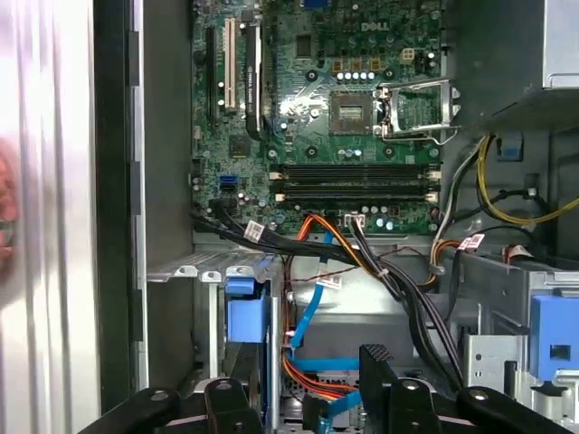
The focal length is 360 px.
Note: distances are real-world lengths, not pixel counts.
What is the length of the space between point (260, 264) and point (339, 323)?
0.513 feet

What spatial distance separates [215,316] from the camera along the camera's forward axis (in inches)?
8.87

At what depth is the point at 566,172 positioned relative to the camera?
0.324m

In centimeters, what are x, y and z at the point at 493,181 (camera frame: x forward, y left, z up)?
(35.1, -20.3, 3.9)

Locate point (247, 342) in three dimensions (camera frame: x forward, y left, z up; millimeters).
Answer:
(224, 25, -76)

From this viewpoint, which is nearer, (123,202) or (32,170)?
(123,202)

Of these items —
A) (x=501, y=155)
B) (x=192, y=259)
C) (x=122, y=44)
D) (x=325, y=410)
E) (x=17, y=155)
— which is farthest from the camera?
(x=17, y=155)

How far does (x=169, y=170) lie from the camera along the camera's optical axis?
0.278 m

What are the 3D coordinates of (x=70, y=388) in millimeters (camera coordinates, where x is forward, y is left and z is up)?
(400, 245, -188)

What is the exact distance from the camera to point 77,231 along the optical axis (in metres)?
0.393

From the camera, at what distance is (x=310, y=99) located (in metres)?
0.352

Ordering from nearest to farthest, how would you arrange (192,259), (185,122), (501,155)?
(192,259) → (185,122) → (501,155)

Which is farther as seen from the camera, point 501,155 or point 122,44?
point 501,155

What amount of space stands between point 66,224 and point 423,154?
38.6 cm

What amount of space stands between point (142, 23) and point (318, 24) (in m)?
0.198

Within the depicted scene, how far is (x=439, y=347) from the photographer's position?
0.271 metres

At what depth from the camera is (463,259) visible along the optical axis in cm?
28.3

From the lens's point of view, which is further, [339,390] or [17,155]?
[17,155]

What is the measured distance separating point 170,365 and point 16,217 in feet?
0.816

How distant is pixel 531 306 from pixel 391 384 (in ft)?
0.457

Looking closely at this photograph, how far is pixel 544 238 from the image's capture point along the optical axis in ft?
1.083

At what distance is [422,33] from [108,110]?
0.295m

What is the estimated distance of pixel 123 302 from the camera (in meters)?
0.209
